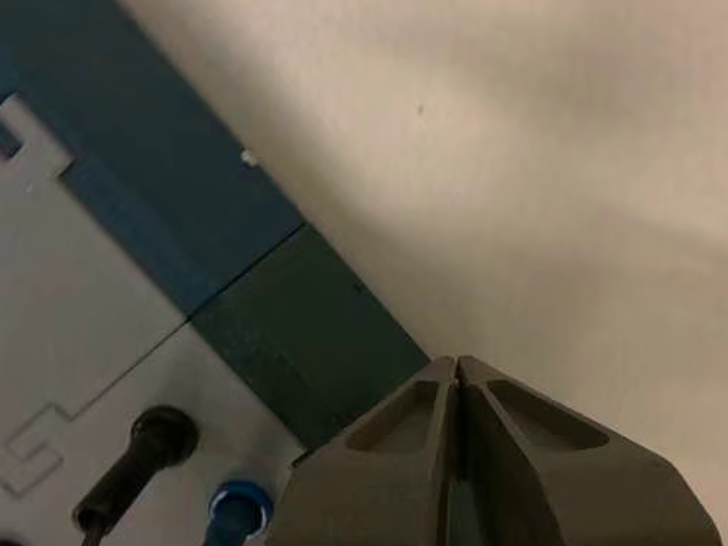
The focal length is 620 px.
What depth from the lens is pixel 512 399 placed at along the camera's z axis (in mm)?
108

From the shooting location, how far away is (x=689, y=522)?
6.7 centimetres

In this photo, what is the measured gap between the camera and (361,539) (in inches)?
2.77

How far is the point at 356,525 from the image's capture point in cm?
7.2

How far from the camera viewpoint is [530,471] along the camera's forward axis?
0.259 ft

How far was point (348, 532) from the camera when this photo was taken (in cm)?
7.1
